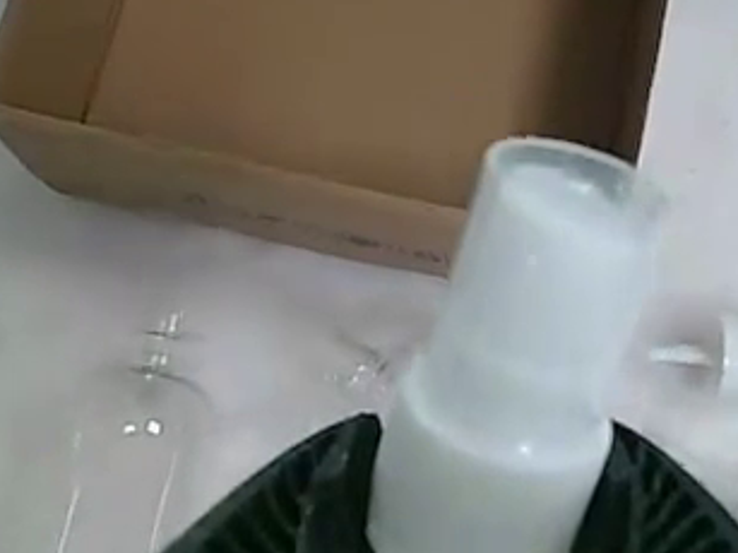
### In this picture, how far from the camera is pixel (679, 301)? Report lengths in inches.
roughly 11.9 inches

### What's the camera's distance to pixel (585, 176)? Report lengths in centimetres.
roughly 12.2 centimetres

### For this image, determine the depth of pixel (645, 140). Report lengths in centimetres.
roughly 31.8 centimetres

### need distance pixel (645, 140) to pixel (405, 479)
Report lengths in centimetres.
roughly 21.6 centimetres

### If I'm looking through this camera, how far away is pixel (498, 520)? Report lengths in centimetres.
roughly 12.3 centimetres

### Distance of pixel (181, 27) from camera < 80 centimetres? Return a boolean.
true

